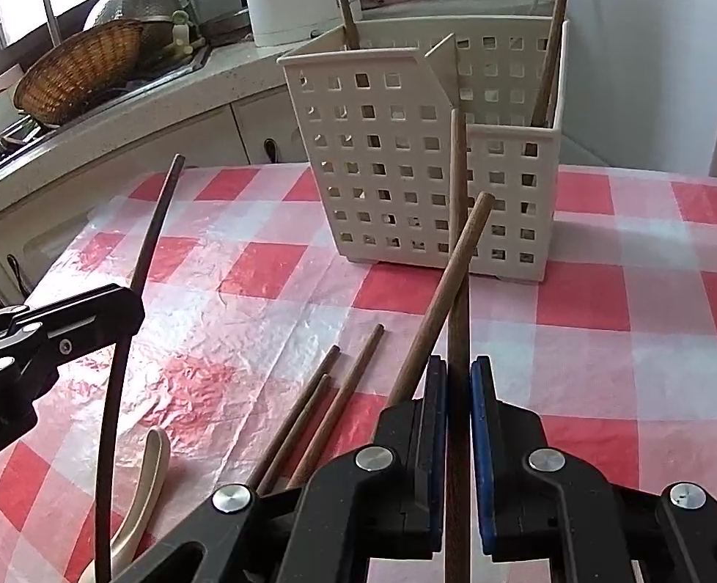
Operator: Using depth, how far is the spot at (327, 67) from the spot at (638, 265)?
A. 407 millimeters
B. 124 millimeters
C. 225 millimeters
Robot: C
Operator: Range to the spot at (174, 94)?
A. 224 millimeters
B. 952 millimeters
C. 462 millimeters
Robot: C
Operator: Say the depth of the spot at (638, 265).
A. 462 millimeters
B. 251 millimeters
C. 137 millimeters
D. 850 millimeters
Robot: B
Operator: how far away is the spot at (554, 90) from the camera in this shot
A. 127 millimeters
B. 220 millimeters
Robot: B
